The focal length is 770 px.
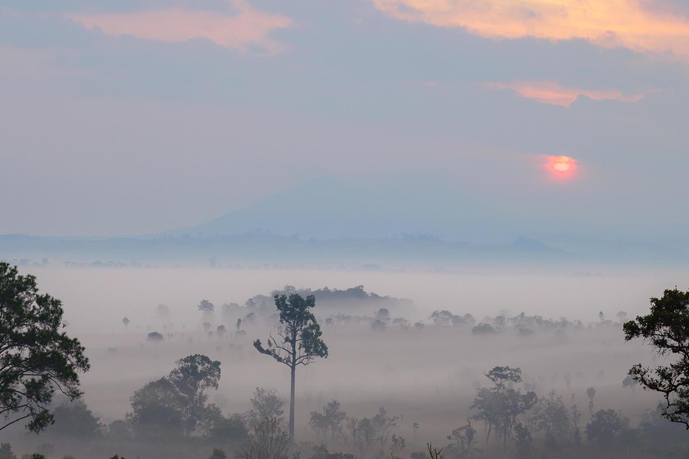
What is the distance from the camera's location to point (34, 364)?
37994mm

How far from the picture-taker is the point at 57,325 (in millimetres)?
39676

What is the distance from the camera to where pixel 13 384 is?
39.8 metres

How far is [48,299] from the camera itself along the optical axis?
38.7 meters

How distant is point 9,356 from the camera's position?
3885 centimetres

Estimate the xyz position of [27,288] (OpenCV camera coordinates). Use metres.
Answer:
(-14.91, 2.84, 39.15)

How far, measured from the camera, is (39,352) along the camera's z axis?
3800 cm

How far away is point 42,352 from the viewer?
37981mm

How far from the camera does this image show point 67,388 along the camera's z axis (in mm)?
38740

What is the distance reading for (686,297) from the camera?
751 inches
